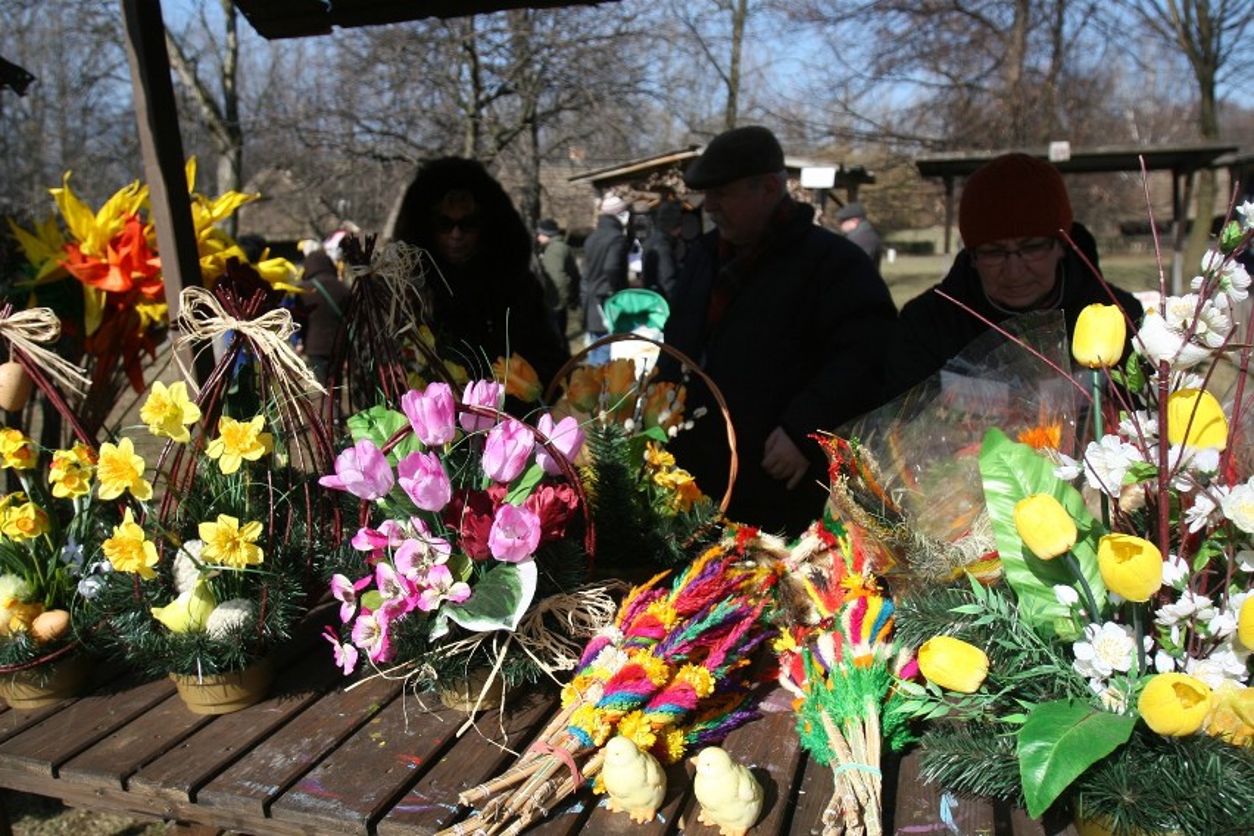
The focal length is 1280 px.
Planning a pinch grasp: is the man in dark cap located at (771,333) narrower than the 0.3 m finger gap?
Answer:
no
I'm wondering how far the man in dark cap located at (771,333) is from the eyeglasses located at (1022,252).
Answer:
0.58 m
